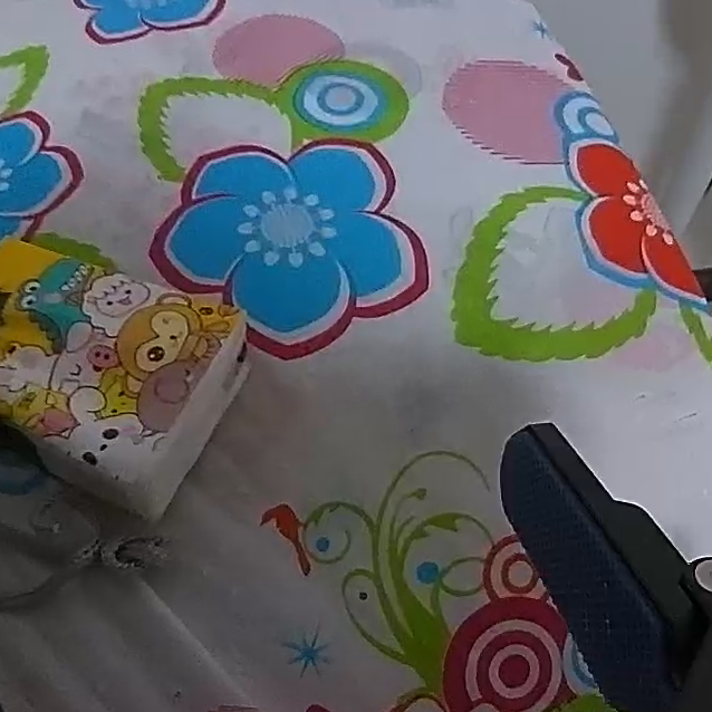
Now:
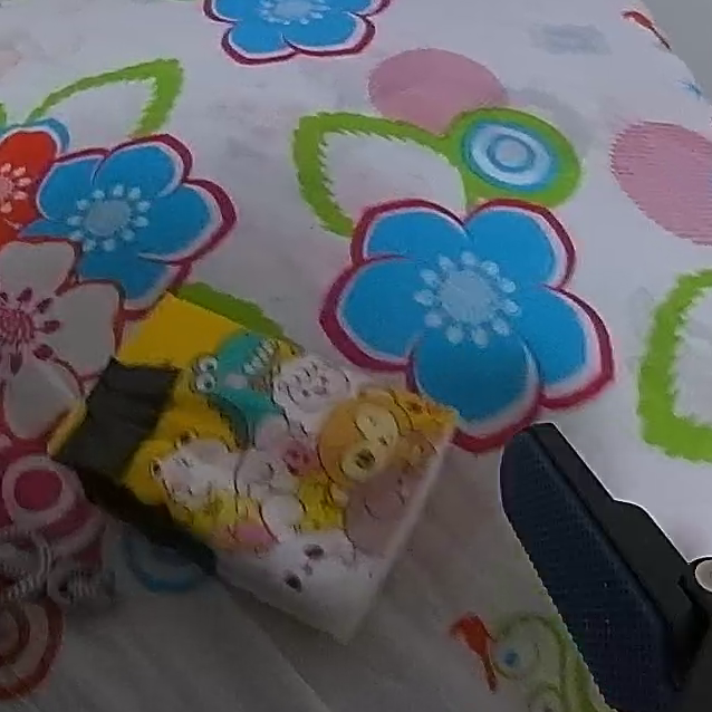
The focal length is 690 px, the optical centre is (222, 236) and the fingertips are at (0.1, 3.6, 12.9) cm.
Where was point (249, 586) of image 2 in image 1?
[62, 472]
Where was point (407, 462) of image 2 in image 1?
[194, 355]
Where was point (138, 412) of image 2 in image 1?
out of view
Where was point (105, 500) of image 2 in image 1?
out of view
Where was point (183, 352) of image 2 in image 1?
[14, 280]
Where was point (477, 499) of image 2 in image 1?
[286, 398]
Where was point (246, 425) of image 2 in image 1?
[59, 333]
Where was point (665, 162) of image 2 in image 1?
[499, 95]
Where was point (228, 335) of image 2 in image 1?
[52, 263]
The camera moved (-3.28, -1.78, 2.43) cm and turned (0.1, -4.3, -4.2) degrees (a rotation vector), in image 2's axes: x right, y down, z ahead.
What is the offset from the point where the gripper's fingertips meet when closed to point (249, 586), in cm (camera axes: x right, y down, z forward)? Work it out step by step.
Same point in image 1: (62, 472)
Lens distortion: too large to triangulate
Estimated depth ~ 12.3 cm
Right of the camera ~ 0.5 cm
Down from the camera ~ 6.9 cm
Offset = (right, down, depth) - fingertips = (0.5, 6.9, 12.3) - (0.1, 3.6, 12.9) = (0.4, 3.3, -0.6) cm
If I closed now, would that point be between the fingertips? no
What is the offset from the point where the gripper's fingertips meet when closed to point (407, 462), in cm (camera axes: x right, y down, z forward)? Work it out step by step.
Same point in image 1: (194, 355)
Lens distortion: noticeable, but triangulation still works here
With the camera's turn undone = (194, 355) rotated by (-0.1, 4.3, 4.2) degrees = (237, 356)
Shift in x = 237 - 407 = -170 px
Pixels from centre = 237 - 222 = 15 px
Depth = (focal length * move right - pixels from centre * move ahead) / shift = (690 * (-3.28) - 15 * 2.43) / (-170) = (-2263.2 - 36.45) / (-170) = -2299.65 / (-170) = 13.5 cm
Right of the camera ~ 3.9 cm
Down from the camera ~ 4.7 cm
Offset = (right, down, depth) - fingertips = (3.9, 4.7, 13.5) - (0.1, 3.6, 12.9) = (3.8, 1.1, 0.6) cm
If I closed now, would that point be between the fingertips? maybe
